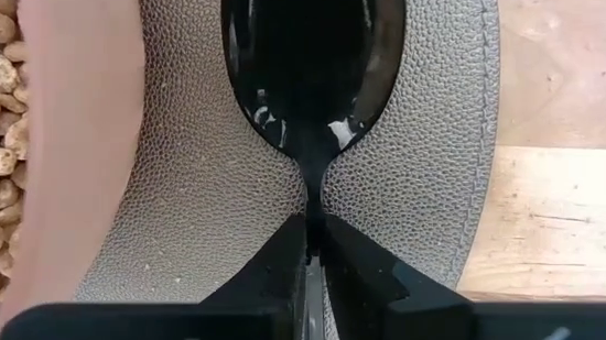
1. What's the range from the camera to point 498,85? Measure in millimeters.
~102 millimeters
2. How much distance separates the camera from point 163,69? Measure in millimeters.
~103 millimeters
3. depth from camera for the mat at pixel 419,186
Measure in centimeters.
~10.9 centimeters
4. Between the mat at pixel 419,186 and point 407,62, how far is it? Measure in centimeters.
~3.6 centimeters
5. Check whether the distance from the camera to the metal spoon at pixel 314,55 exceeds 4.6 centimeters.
yes
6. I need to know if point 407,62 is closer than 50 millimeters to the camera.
no
